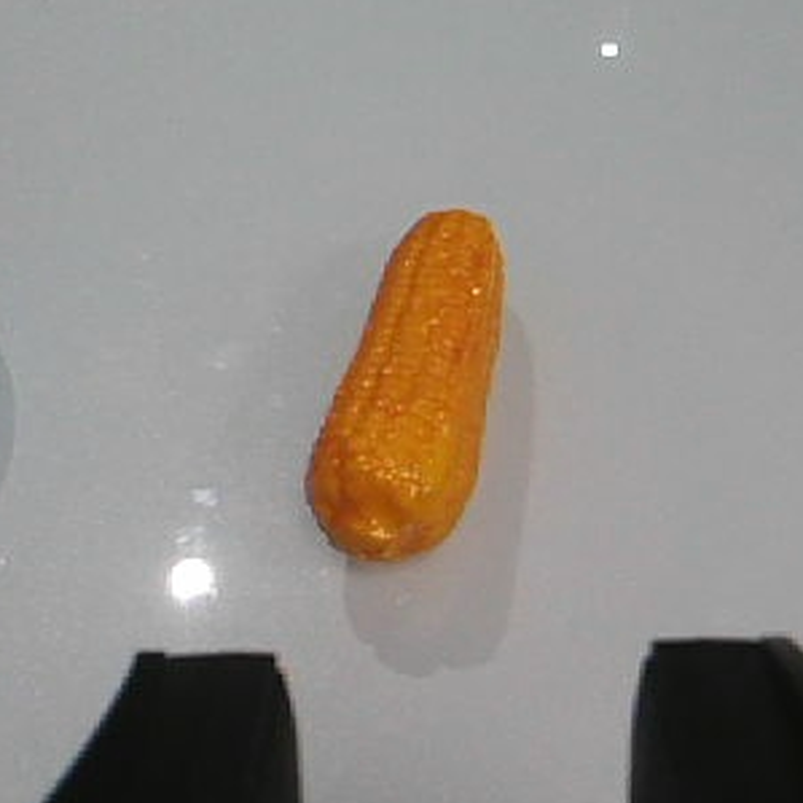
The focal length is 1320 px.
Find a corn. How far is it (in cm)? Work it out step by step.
Pixel: (393, 476)
Edges: (349, 363), (484, 408)
Size in pixels = √((484 - 349)² + (408 - 363)²) = 142 px
Actual size ≈ 4.2 cm
Distance from the camera = focal length · actual size / size in pixels = 1320 · 4.2 / 142 = 39.0 cm
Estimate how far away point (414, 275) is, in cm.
41.1
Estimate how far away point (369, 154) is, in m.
0.504
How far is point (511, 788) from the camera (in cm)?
34.5
